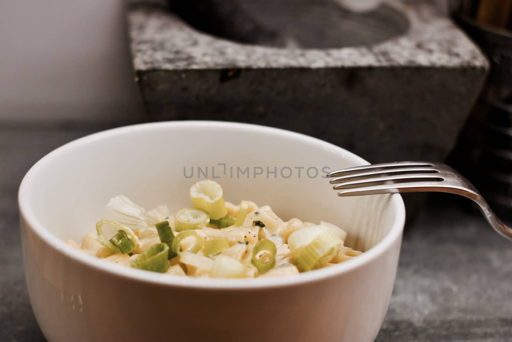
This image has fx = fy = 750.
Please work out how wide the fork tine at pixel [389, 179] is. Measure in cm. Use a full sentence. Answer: The fork tine at pixel [389, 179] is roughly 0.3 cm across.
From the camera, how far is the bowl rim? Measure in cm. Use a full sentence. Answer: From the viewpoint of this photo, the bowl rim is 24.9 cm away.
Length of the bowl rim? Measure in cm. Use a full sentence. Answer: The longest side of the bowl rim is approximately 13.6 cm.
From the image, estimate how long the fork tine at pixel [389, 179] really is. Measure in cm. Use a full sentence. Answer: Based on the photo, the length of the fork tine at pixel [389, 179] is estimated at 4.6 cm.
